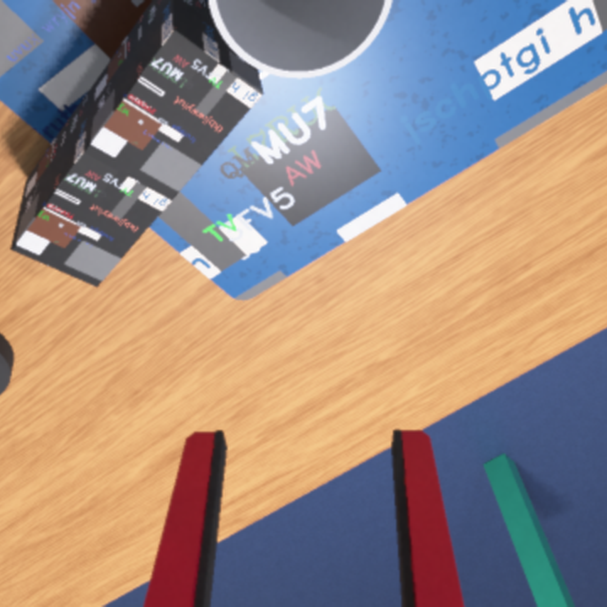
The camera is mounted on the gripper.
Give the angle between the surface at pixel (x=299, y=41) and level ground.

90°

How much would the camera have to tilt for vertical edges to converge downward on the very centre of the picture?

46°

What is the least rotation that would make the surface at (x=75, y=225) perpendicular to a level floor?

90°

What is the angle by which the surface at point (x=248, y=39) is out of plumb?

0°

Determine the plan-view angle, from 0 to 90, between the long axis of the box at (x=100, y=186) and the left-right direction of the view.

49°

